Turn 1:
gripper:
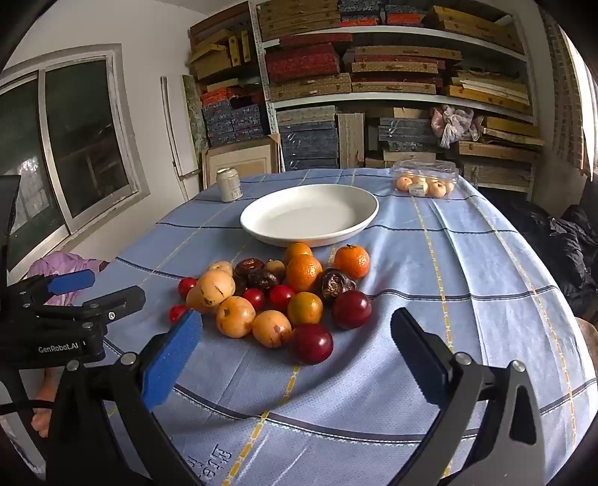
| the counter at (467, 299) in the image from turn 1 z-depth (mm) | 214 |
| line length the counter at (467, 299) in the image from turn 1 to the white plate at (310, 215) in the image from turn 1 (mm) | 322 |
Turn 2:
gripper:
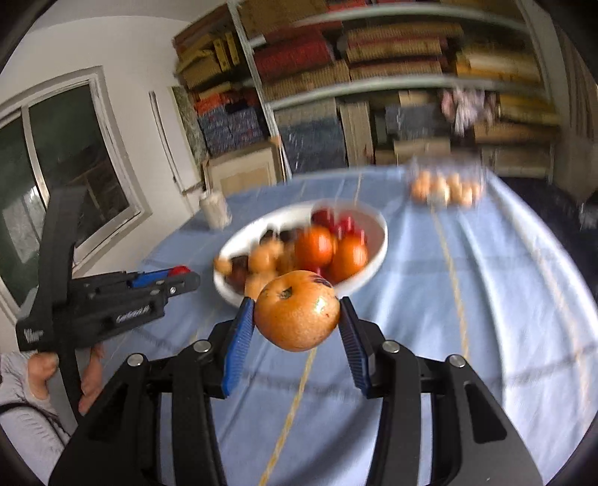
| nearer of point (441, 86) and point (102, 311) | point (102, 311) |
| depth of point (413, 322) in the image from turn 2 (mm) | 201 |
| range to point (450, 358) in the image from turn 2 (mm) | 65 |
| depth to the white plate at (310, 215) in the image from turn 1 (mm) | 453 |
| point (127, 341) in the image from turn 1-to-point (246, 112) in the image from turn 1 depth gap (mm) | 1226 |
